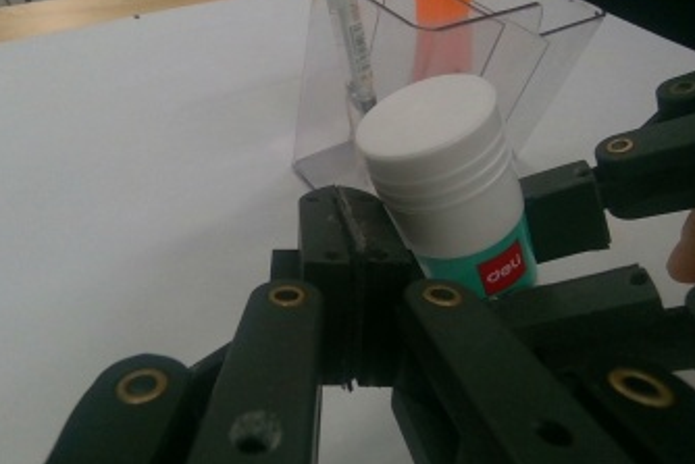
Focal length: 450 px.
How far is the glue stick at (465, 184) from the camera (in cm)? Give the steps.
Actual span ~ 2.4 cm
Edge pixels: (386, 206), (515, 172)
Span in the image = sqrt((515 - 386)**2 + (206 - 172)**2) = 133 px
Distance from the camera = focal length * actual span / span in the image = 450 * 2.4 / 133 = 8.1 cm
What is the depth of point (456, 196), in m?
0.079
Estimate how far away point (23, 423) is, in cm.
14.9
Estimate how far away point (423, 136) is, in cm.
7.9
